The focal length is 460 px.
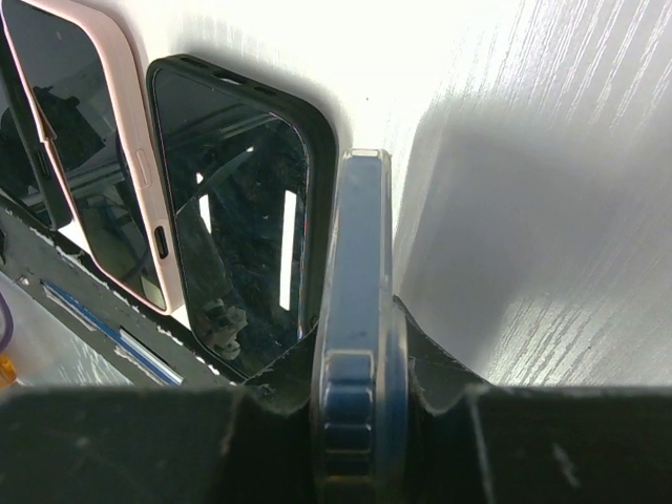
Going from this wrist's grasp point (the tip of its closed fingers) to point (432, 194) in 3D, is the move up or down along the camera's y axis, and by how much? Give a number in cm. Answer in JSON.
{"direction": "up", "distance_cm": 3.3}

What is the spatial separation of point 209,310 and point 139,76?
10.5 centimetres

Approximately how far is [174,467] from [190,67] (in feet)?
0.464

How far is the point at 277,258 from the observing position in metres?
0.168

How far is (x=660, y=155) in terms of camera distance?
0.280 ft

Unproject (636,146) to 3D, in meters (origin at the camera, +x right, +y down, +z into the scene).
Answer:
(0.061, -0.022, 0.087)

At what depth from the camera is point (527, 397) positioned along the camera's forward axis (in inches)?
1.29

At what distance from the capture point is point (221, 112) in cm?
14.8

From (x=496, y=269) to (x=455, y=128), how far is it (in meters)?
0.040

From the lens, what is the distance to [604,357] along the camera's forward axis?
11.5 centimetres

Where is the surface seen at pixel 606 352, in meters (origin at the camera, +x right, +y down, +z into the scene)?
(0.071, 0.026, 0.113)

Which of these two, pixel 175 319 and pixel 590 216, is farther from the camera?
pixel 175 319

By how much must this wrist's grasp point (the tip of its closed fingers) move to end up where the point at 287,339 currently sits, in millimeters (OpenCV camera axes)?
(-31, 19, 43)

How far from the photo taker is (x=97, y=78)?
179 mm

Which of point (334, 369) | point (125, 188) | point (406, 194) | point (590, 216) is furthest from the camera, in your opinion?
point (125, 188)

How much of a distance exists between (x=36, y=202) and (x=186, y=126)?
0.185m

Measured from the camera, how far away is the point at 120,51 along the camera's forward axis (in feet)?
0.559

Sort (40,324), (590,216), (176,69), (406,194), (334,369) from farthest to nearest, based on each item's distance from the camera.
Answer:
1. (40,324)
2. (176,69)
3. (406,194)
4. (590,216)
5. (334,369)

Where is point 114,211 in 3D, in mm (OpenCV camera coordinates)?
(-108, -20, 231)

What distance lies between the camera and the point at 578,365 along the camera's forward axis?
0.121 metres

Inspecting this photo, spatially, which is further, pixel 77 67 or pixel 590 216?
pixel 77 67

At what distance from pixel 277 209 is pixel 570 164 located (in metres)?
0.091

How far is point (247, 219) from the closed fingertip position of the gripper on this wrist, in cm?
5.4

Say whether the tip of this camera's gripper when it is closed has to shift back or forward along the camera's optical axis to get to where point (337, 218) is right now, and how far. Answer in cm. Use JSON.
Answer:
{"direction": "back", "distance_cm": 5.4}

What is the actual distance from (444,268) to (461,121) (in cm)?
4.5

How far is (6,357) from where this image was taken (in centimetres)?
76.2

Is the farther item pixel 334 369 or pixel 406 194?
pixel 406 194
